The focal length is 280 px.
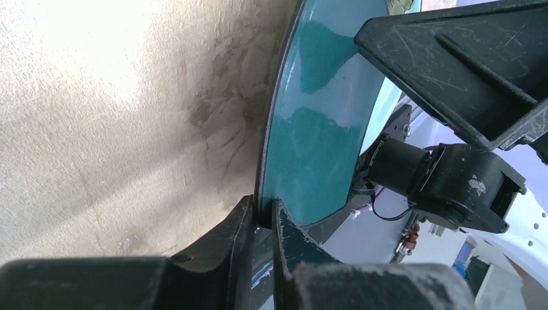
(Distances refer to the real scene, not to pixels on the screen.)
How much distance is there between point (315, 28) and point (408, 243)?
79.5 cm

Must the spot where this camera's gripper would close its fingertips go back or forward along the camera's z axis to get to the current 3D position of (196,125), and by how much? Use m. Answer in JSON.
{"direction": "forward", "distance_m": 0.020}

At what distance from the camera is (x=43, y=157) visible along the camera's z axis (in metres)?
0.118

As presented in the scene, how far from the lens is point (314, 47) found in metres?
0.136

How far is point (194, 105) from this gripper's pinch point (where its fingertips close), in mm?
69

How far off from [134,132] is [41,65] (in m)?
0.046

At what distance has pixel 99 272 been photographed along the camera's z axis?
0.105ft

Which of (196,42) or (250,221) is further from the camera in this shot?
(196,42)

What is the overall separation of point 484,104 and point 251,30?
130mm

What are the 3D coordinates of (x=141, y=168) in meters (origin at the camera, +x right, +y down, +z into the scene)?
(-0.075, 0.007, 0.153)

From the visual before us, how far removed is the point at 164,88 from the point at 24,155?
0.065 meters

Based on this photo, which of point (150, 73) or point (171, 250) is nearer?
point (150, 73)

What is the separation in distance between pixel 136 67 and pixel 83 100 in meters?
0.027

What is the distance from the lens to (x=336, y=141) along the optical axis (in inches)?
7.90

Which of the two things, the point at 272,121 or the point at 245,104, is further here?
the point at 245,104

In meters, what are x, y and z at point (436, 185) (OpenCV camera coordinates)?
(0.165, 0.030, 0.286)

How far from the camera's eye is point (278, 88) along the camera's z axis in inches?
4.73

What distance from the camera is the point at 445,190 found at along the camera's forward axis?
0.278 metres

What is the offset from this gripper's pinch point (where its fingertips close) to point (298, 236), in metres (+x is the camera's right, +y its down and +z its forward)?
(0.014, 0.002, -0.057)

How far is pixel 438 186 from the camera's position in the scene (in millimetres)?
285

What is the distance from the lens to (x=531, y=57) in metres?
0.117

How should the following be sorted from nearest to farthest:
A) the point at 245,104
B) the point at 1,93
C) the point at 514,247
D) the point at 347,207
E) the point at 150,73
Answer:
1. the point at 1,93
2. the point at 150,73
3. the point at 245,104
4. the point at 514,247
5. the point at 347,207

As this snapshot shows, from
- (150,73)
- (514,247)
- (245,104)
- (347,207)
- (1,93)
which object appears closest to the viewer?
(1,93)

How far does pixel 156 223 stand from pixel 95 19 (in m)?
0.116

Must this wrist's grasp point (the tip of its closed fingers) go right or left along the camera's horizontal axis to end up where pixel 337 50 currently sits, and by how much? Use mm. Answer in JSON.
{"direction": "right", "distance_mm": 41}

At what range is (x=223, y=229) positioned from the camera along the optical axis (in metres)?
0.097

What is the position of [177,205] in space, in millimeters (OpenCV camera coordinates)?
(-65, 32, 180)
